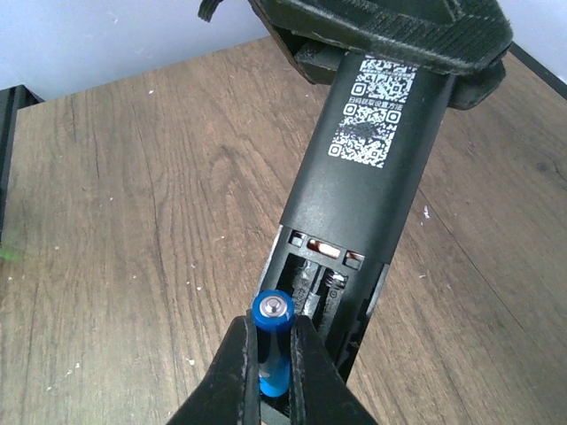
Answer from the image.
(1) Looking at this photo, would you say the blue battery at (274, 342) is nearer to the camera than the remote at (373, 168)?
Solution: Yes.
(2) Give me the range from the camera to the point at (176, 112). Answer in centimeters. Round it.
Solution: That's 49 centimeters.
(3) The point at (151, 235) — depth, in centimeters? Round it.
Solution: Around 38 centimeters.
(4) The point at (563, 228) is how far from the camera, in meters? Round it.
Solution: Roughly 0.34 meters.
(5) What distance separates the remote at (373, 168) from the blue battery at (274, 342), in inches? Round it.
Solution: approx 2 inches
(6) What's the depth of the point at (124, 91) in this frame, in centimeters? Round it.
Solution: Estimated at 52 centimeters.
